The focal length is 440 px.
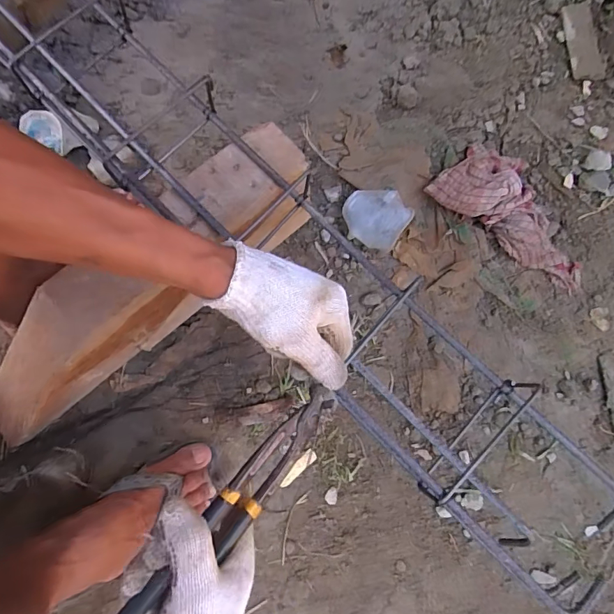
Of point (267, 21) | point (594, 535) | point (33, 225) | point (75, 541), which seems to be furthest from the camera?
point (267, 21)

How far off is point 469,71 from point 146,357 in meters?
0.672

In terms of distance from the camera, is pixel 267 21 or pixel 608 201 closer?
pixel 608 201

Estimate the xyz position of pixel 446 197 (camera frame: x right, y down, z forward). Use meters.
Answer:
(0.199, -0.157, 0.631)

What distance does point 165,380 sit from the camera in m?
0.583

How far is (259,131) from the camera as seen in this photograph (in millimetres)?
510

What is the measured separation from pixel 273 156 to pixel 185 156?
0.750 ft

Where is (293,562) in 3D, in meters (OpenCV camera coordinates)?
(-0.016, 0.310, 0.535)

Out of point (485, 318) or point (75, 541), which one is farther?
point (485, 318)

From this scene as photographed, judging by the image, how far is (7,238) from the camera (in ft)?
0.880

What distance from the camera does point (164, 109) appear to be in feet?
2.305

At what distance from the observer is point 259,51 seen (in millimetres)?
729

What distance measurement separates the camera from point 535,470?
56.7 centimetres

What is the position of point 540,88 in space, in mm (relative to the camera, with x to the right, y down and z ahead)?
(375, -351, 707)

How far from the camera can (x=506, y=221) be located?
2.040 feet

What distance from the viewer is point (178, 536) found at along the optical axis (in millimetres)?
297

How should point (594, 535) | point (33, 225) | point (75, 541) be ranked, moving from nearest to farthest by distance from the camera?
point (33, 225)
point (75, 541)
point (594, 535)

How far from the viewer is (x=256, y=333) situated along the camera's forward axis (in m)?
0.346

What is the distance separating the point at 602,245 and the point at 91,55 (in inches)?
33.13

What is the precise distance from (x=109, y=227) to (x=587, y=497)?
0.632 m

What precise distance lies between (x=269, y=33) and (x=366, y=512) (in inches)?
29.40

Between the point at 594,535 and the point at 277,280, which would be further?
the point at 594,535

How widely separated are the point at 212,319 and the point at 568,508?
524 mm
